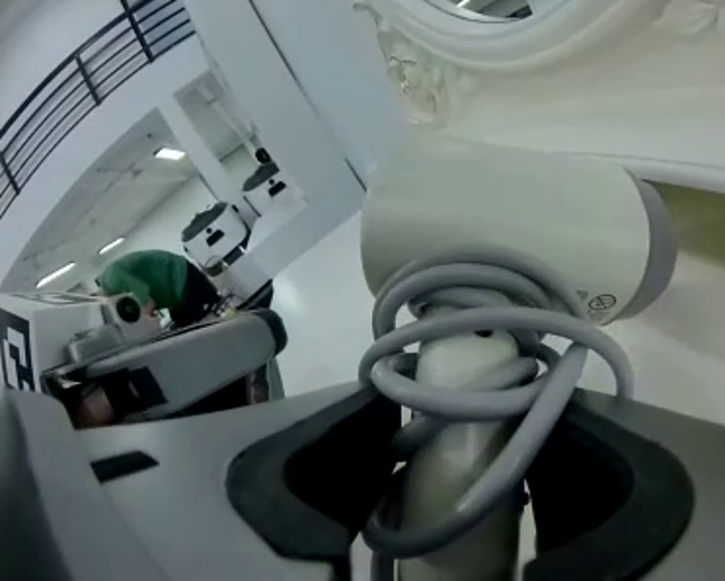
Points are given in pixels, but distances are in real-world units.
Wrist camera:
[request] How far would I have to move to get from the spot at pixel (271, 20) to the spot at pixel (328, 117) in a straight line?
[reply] 18.7 in
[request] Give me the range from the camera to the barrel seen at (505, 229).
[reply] 3.3 in
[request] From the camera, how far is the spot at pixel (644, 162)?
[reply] 3.7 in
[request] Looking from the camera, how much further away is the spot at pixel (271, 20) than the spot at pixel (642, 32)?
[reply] 32.8 in
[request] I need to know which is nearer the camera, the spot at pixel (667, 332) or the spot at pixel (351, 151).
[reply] the spot at pixel (667, 332)
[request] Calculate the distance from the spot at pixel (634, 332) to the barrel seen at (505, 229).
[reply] 5.2 in
